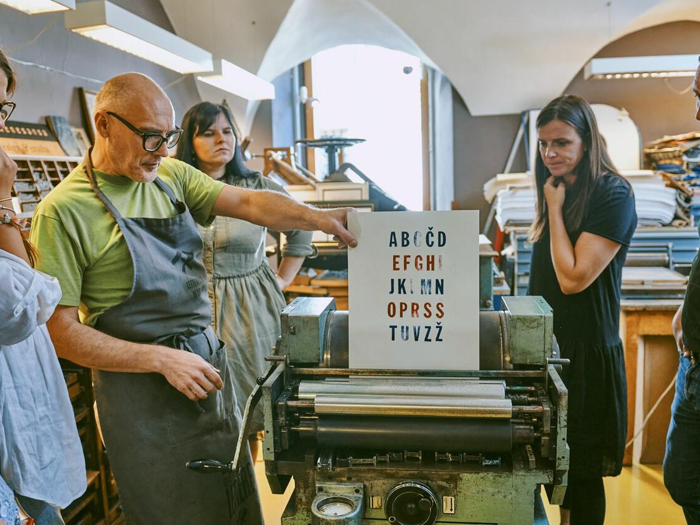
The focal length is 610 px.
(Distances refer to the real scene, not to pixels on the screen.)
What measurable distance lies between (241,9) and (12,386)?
16.3ft

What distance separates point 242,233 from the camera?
2.38 metres

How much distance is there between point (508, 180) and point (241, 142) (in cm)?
230

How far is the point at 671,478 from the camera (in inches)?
77.2

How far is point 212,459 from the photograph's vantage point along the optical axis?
61.6 inches

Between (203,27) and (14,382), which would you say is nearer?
(14,382)

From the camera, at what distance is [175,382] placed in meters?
1.36

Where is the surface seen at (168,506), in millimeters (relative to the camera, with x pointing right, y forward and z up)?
(-468, 1540, -628)

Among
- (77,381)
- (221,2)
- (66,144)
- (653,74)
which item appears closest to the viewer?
(77,381)

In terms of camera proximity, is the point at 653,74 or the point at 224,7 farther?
the point at 224,7

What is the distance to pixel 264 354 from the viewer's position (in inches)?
98.8

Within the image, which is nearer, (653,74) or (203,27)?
(653,74)

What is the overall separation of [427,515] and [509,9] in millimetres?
4944

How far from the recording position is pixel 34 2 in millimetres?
2265

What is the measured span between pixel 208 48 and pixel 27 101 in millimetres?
2654

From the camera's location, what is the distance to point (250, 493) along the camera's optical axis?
1.76 m

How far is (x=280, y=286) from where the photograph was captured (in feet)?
8.86

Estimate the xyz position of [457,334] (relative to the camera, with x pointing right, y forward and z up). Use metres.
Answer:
(0.22, 1.25, -0.15)

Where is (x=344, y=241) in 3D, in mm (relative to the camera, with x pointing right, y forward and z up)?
(-13, 1339, 48)

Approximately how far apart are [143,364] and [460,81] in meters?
5.13

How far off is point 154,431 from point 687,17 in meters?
5.92

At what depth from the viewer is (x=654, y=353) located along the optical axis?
2953 millimetres

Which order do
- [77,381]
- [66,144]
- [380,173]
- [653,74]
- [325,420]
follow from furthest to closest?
[380,173] → [653,74] → [66,144] → [77,381] → [325,420]
